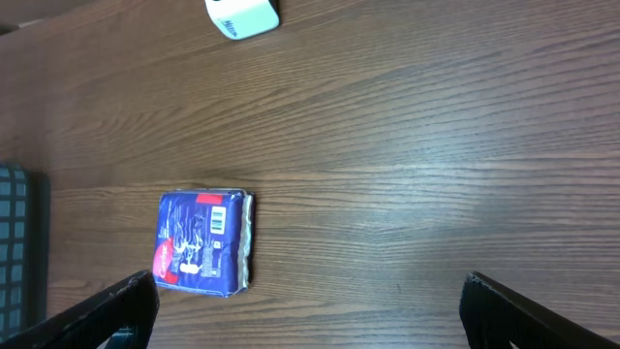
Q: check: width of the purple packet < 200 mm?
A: Yes.
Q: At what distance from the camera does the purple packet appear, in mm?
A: The depth is 396 mm.
